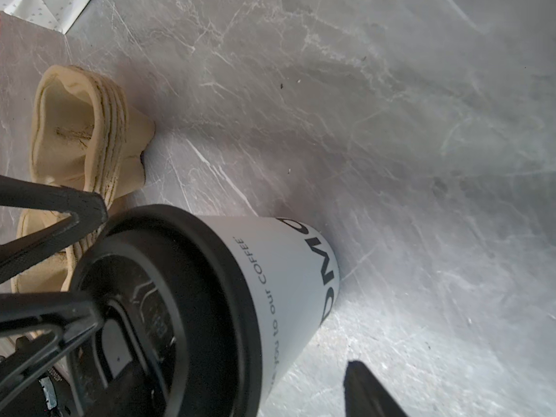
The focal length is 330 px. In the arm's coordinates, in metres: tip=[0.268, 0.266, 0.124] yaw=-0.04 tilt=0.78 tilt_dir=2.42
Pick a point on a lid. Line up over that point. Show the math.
Lid: at (209, 293)
Spot straight below the gripper: (241, 378)
Error right in the image: about -0.011 m
Error up in the image: about 0.022 m
Image right, in the arm's axes = (cos(yaw), sin(yaw)) = (cos(-0.04), sin(-0.04)) = (0.999, -0.040)
Image up, in the arm's axes = (-sin(yaw), cos(yaw)) = (0.040, 0.999)
Move = error right * image right + error up * image up = -0.011 * (0.999, -0.040) + 0.022 * (0.040, 0.999) = (-0.010, 0.022) m
Goal = tip + move = (0.268, 0.266) + (-0.010, 0.022) = (0.258, 0.288) m
Length of the move = sqrt((-0.010)^2 + 0.022^2) = 0.024 m
Lined up before the move (within 0.02 m)? 0.024 >= 0.02, so no
